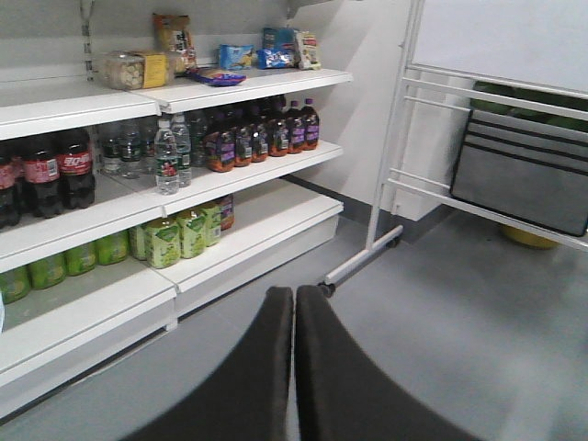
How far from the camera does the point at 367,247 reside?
71.43 inches

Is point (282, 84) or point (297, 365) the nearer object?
point (297, 365)

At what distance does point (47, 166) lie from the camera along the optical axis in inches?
44.50

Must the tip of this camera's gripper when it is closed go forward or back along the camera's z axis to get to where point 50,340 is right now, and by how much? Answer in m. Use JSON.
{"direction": "forward", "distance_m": 1.022}

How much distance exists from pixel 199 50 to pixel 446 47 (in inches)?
33.24

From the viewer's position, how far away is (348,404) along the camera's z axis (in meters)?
0.07

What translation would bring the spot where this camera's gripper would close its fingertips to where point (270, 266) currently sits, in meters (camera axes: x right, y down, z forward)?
(-0.081, 0.204, 1.641)

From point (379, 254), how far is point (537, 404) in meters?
0.82

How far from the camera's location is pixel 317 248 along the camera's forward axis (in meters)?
1.97

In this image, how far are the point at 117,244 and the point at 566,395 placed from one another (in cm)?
140.6

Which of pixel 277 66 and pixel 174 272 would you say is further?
pixel 277 66

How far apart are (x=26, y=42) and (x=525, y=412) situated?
5.487 feet

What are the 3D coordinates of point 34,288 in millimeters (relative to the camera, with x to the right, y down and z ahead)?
(-729, 231, 1303)

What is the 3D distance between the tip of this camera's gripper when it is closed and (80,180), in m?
1.22

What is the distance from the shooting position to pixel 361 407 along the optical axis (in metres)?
0.07

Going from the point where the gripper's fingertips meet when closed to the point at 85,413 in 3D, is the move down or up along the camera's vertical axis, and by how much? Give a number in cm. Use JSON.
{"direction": "down", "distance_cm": 49.0}

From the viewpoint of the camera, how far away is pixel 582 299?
1.78m

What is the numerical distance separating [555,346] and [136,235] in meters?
1.41

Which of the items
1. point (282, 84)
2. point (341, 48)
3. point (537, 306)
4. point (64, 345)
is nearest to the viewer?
point (64, 345)

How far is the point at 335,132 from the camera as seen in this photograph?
84.60 inches

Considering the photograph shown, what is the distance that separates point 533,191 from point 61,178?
132.3 cm

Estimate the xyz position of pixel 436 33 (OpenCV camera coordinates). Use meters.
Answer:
(0.446, -0.533, 1.401)

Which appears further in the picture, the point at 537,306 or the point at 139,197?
the point at 537,306

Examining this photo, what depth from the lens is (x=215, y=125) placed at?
1.54 meters

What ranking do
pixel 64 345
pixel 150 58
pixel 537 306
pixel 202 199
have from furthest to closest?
pixel 537 306
pixel 202 199
pixel 150 58
pixel 64 345

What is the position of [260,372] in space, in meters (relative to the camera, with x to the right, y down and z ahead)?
(-0.005, 0.028, 0.077)

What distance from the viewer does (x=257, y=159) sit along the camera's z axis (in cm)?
166.4
